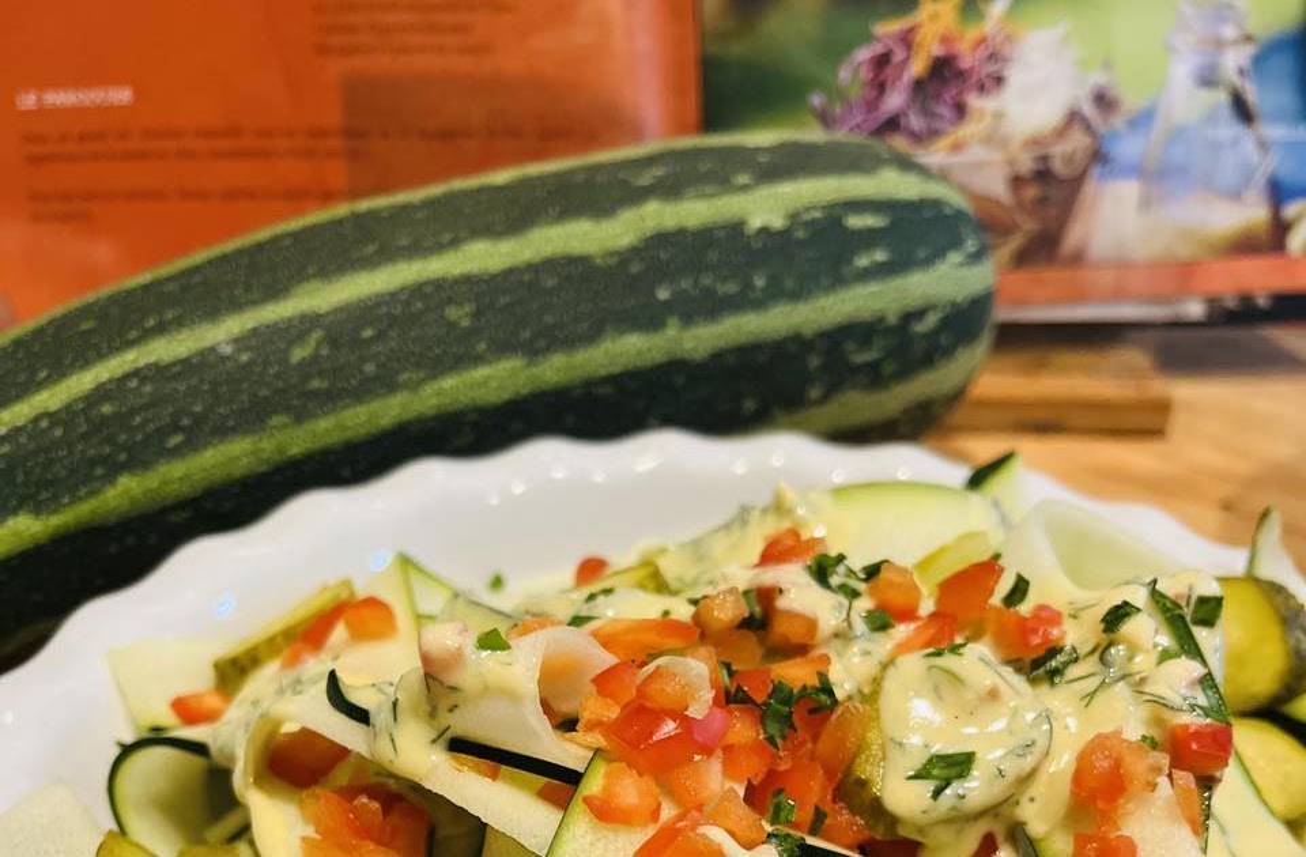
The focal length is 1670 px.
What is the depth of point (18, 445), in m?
0.39
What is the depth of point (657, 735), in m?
0.28
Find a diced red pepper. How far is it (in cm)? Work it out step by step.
Position in the image: (644, 637)
Edge pixels: (593, 637), (697, 634)
Size in pixels = sqrt((697 - 593)^2 + (637 - 634)^2) = 104 px
Actual size ≈ 1.9 cm
Depth = focal length * actual size / size in pixels = 1670 * 1.9 / 104 = 30.5 cm
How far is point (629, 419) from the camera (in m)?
0.45
